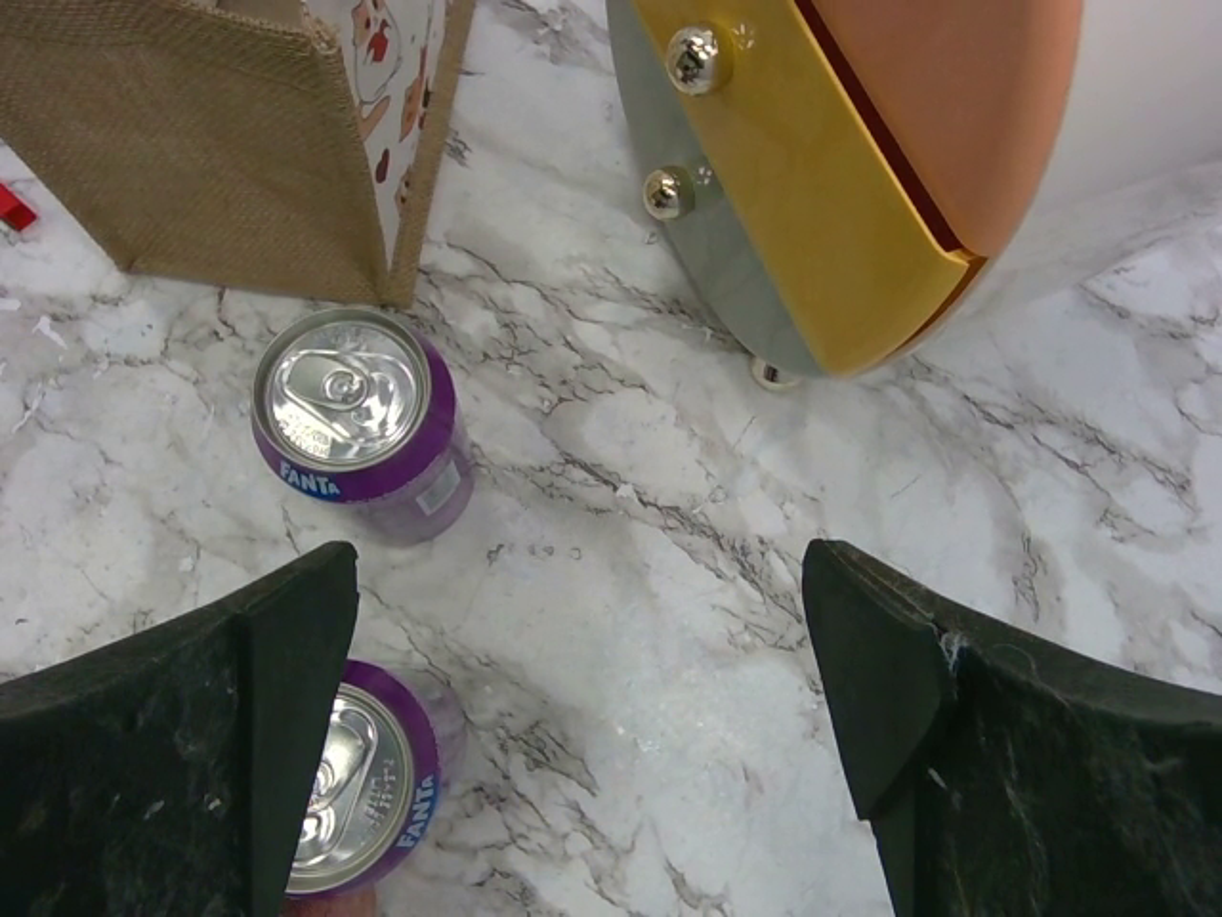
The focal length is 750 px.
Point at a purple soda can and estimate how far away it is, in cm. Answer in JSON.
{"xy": [354, 409], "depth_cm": 23.0}
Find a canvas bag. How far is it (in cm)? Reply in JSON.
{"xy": [252, 144], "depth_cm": 27.3}
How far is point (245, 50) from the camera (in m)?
0.23
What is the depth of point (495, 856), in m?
0.30
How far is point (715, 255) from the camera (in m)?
0.32
